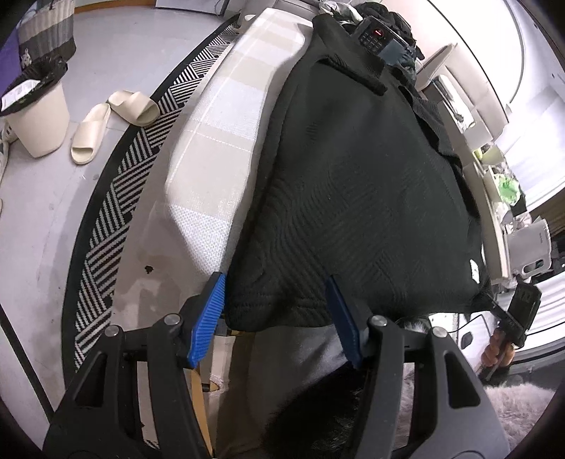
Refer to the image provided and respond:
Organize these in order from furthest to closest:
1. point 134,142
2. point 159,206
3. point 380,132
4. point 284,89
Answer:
point 134,142 > point 380,132 > point 284,89 > point 159,206

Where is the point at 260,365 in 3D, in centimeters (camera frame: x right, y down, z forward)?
(-2.5, 21.8, 29.0)

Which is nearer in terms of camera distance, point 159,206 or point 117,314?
point 159,206

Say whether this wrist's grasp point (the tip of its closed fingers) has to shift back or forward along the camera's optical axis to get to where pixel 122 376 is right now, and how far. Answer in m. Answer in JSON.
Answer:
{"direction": "back", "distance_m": 0.081}

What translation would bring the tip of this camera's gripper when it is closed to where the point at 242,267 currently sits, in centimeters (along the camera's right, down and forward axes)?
(-2.2, -0.6, 1.3)

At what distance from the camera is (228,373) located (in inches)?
11.74

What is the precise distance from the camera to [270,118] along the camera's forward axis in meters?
0.206

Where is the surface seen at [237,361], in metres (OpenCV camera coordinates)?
(-0.064, 0.228, 0.310)

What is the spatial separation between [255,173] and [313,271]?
3.82 inches

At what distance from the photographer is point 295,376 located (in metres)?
0.247

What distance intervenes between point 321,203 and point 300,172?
0.112ft

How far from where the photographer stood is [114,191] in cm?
60.0

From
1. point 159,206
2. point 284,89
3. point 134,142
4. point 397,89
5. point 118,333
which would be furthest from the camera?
point 134,142

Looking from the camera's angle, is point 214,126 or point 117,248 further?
point 117,248

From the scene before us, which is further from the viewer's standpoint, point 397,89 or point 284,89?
point 397,89

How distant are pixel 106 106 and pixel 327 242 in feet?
3.433

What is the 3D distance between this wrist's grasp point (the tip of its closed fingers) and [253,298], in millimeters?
22

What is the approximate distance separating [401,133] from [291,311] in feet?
1.233

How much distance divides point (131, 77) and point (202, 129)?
1128 millimetres

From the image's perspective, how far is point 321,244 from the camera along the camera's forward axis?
0.606 ft

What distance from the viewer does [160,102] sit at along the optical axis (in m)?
0.777

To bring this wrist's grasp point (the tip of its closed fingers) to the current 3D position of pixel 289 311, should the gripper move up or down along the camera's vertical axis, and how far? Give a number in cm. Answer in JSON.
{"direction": "down", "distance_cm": 3.2}

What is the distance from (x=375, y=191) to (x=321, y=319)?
15.9 cm

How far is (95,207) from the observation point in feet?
1.825

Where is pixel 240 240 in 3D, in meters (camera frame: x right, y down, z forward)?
(-0.027, 0.012, 0.162)

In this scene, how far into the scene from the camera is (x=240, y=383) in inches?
11.73

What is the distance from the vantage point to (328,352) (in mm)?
242
